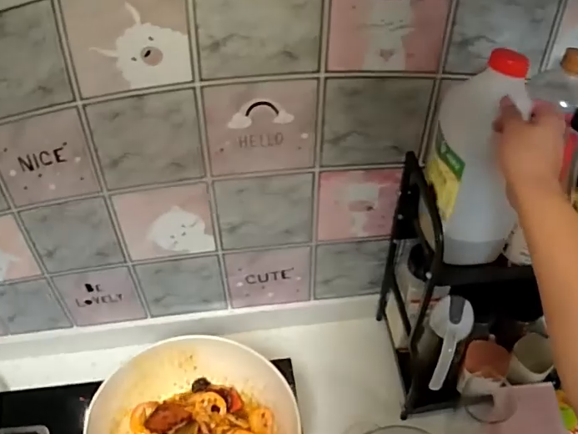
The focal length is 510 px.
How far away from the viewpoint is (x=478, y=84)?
55.3 cm

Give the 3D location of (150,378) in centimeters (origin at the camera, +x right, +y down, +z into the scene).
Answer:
(-21.6, 23.8, 73.9)

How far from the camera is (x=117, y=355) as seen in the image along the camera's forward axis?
2.896ft

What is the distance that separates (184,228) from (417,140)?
36.1 cm

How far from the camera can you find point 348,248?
0.841 meters

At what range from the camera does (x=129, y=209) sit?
726 millimetres

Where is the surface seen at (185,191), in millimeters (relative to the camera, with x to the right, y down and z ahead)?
(-147, -39, 723)

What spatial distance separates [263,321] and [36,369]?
45.8cm

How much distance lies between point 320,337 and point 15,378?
606 mm

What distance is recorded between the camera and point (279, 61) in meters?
0.597

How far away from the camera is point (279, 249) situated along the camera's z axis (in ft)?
2.699

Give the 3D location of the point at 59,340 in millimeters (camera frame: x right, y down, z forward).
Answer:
(-440, 213, 884)

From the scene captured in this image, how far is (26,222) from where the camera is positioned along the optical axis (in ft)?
2.318

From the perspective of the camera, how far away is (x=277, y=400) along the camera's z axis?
2.378 feet

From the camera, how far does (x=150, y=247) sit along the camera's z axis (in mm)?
784
